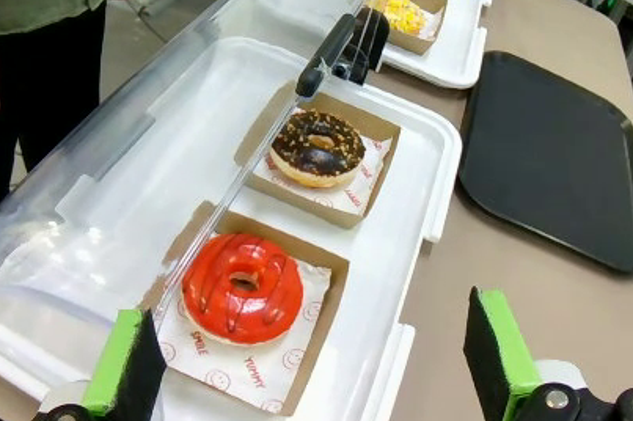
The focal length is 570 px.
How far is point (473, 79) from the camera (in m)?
0.70
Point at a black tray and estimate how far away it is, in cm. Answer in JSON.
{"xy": [548, 164], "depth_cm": 63.7}
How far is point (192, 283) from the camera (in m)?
0.42
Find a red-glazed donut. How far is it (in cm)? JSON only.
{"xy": [242, 286], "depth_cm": 42.5}
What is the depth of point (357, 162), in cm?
54.3
